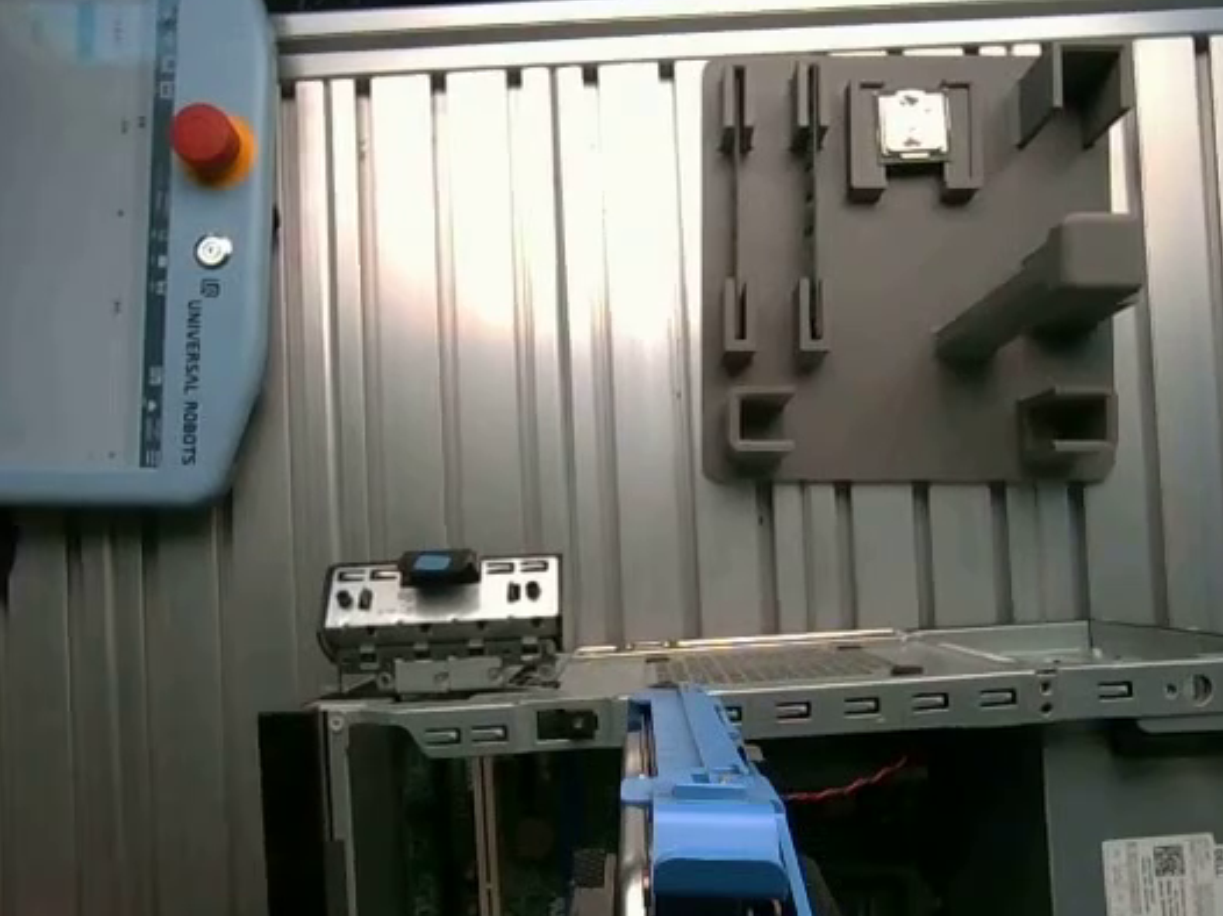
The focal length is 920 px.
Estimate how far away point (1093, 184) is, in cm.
46.7
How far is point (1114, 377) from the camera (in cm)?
46.8
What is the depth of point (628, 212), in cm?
47.5
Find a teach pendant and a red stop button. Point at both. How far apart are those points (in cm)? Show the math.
Teach pendant: at (38, 224), depth ≈ 45.0 cm
Red stop button: at (203, 133), depth ≈ 42.4 cm
Difference in the image plane ≈ 9.9 cm
Depth difference = 45.0 - 42.4 = 2.6 cm
Straight-line distance = √(difference in the image plane² + depth difference²) = √(9.9² + 2.6²) = 10.2 cm
